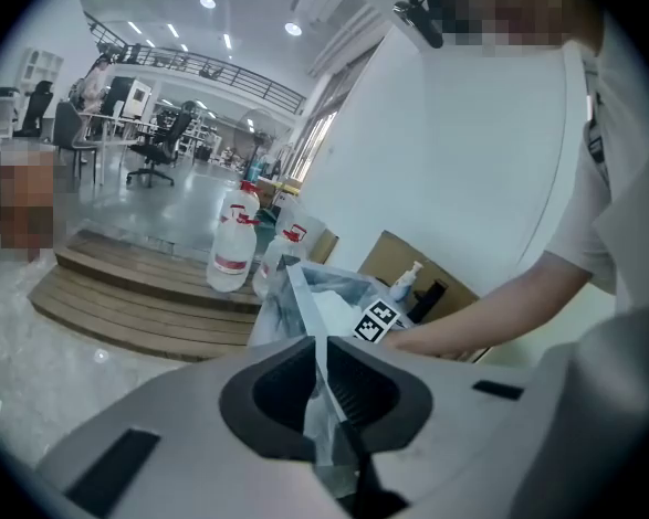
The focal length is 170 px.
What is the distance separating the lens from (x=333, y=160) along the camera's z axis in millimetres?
1672

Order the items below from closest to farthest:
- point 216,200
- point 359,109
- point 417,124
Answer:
point 417,124 → point 359,109 → point 216,200

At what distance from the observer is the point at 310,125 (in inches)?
161.50

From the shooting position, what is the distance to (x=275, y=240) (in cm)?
109.3

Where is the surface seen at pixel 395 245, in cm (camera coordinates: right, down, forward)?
(36.6, -6.9, 82.9)

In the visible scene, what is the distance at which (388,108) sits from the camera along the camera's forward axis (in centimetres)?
105.5

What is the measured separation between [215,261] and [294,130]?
5.72 metres

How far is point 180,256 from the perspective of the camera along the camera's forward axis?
1.03 meters

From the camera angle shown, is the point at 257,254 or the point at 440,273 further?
the point at 257,254

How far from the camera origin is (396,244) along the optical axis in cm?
82.4

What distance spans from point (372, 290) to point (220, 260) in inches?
34.40

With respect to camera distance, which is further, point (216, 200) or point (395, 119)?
point (216, 200)

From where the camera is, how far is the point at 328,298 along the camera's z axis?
569 mm

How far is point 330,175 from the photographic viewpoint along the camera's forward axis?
164.6 cm

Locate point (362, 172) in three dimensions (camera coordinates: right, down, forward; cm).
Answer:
(30.2, -68.3, 121.0)

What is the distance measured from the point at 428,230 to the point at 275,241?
89.5cm

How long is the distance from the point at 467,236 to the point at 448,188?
25.5 cm

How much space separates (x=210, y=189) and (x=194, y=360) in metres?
2.76

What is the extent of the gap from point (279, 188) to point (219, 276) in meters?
1.57

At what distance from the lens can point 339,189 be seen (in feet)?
4.67

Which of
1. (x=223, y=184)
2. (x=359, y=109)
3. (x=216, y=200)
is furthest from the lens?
(x=223, y=184)

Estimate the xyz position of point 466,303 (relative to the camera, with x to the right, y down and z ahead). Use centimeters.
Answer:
(50.9, 16.2, 49.7)
